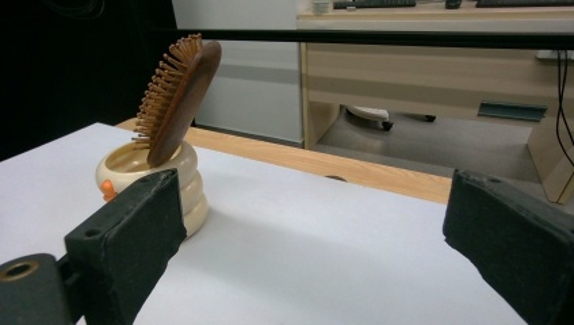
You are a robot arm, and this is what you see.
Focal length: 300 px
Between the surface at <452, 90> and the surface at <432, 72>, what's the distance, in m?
They're about 0.113 m apart.

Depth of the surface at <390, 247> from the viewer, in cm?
31.1 cm from the camera.

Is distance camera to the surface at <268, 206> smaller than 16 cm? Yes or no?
no

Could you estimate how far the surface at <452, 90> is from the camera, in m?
Looks like 1.230 m.

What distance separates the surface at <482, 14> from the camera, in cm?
It's 105.7 cm away.

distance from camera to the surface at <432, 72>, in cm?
It's roughly 123.0 cm from the lens.

